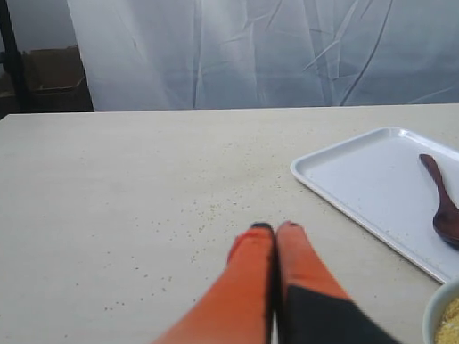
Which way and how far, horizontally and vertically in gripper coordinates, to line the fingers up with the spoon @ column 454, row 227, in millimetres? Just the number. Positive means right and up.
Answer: +173, -157
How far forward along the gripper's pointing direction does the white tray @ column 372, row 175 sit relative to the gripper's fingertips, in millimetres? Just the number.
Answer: 383
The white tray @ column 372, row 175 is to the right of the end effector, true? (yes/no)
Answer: Yes.
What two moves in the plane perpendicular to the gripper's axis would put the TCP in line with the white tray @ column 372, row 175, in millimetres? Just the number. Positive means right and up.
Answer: +120, -159
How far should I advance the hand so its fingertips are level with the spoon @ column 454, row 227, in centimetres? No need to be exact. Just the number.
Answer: 26
